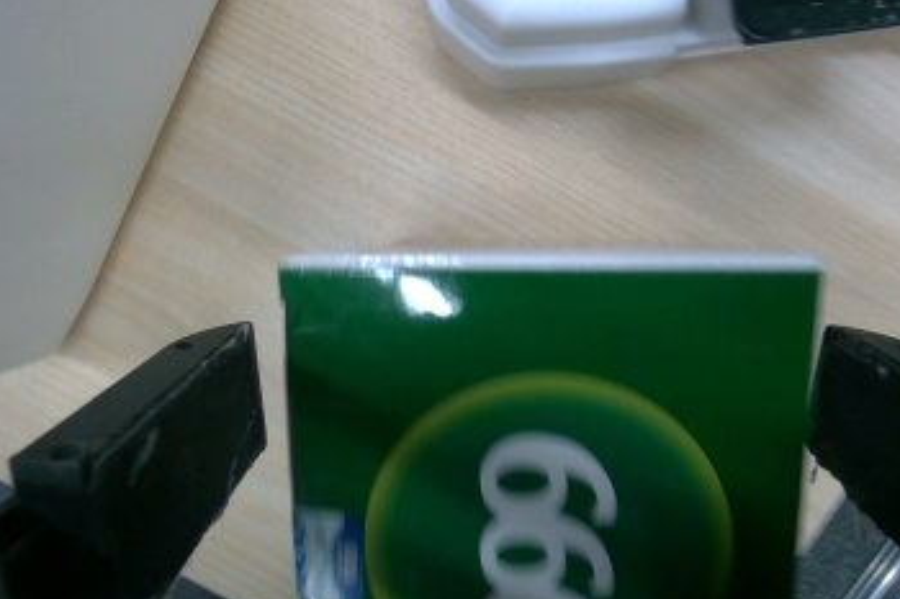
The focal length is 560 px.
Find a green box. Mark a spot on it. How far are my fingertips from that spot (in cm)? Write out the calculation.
Where the fingertips would meet: pixel (526, 335), depth: about 11.2 cm
Green box: pixel (549, 402), depth: about 7.8 cm
Forward = object depth - fingertip depth = 7.8 - 11.2 = -3.4 cm
Right of the fingertips: about 0.0 cm
Down from the fingertips: about 0.7 cm
Straight-line distance = sqrt(forward^2 + right^2 + down^2) = sqrt((-3.4)^2 + 0.0^2 + 0.7^2) = 3.5 cm
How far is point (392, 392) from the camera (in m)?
0.079
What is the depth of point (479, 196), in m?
0.151
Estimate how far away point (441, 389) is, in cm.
7.9
